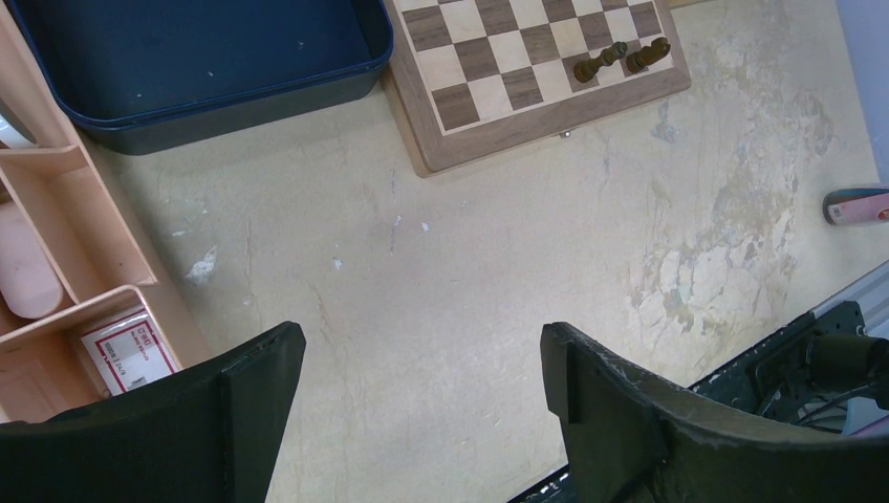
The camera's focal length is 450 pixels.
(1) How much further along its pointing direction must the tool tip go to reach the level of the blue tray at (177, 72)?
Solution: Something like 197 millimeters.
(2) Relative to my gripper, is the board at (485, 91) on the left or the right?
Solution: The answer is right.
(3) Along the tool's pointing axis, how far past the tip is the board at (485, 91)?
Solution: That'd be 241 millimeters.
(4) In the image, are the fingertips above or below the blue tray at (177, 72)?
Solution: In the image, the fingertips are below the blue tray at (177, 72).
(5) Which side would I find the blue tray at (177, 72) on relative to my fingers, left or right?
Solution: Confirmed: left.
